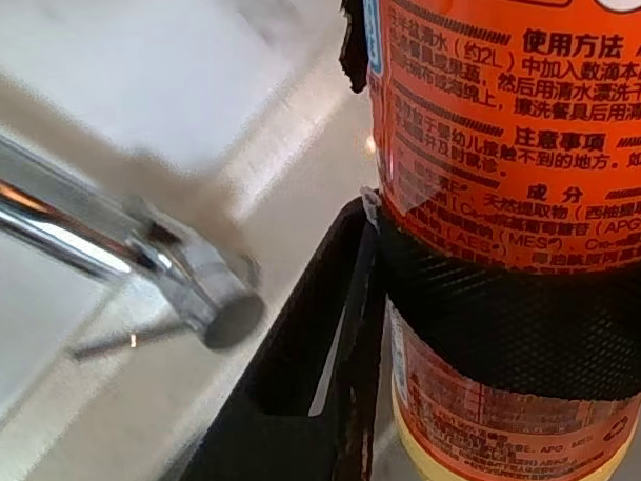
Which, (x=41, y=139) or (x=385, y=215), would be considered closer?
(x=385, y=215)

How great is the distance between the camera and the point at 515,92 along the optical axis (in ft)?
0.256

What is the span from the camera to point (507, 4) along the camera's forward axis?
7.2 centimetres

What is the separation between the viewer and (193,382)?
516 mm

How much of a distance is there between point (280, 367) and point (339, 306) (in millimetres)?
16

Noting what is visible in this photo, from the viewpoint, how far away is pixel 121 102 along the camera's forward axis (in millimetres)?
478

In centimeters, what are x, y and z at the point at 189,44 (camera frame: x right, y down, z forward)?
(-8.4, -13.1, 48.4)

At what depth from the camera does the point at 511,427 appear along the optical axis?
4.47 inches

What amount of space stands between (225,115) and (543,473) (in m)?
0.437

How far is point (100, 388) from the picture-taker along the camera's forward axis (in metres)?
0.566

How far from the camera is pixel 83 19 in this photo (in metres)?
0.443

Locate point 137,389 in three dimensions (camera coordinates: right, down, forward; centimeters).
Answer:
(-13.2, 11.2, 54.5)

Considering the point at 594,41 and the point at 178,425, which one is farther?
the point at 178,425

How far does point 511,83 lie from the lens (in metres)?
0.078

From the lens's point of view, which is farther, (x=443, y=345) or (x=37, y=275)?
(x=37, y=275)

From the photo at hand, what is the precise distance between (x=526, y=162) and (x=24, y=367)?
522mm

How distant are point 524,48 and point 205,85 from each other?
0.449 meters

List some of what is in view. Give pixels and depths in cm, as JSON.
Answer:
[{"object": "orange dish-soap bottle", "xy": [576, 68], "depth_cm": 7.3}, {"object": "chrome tap", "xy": [18, 195], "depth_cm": 22.6}]
